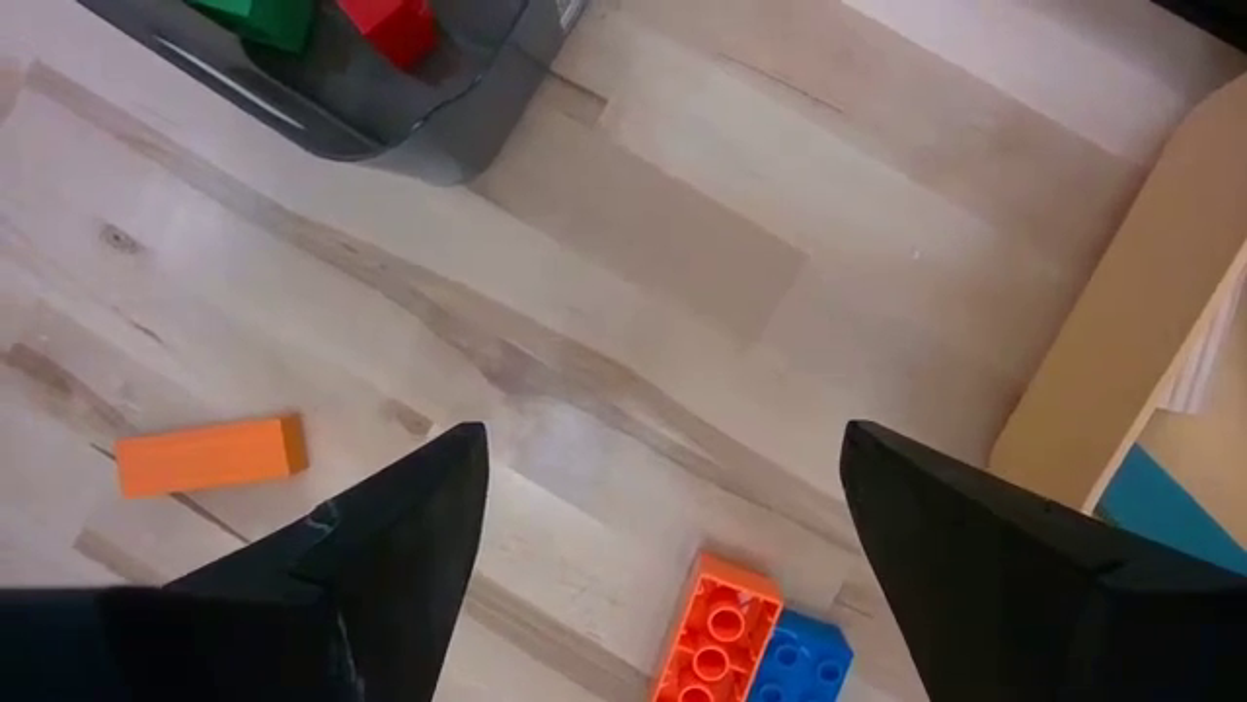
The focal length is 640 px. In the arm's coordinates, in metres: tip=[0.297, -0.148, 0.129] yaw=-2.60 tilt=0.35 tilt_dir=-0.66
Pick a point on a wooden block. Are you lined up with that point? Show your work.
Wooden block: at (244, 451)
Going straight down, the gripper lands at: (695, 386)
Error right in the image ≈ -0.178 m
Error up in the image ≈ -0.027 m
Image right, in the arm's axes = (cos(yaw), sin(yaw)) = (cos(-2.60), sin(-2.60)) = (-0.857, -0.516)
Image up, in the arm's axes = (-sin(yaw), cos(yaw)) = (0.516, -0.857)
Move = error right * image right + error up * image up = -0.178 * (-0.857, -0.516) + (-0.027) * (0.516, -0.857) = (0.139, 0.115) m
Target = tip + move = (0.297, -0.148) + (0.139, 0.115) = (0.436, -0.033) m
Length of the move = sqrt(0.139^2 + 0.115^2) = 0.180 m
Lined up (within 0.02 m)? 0.180 >= 0.02, so no
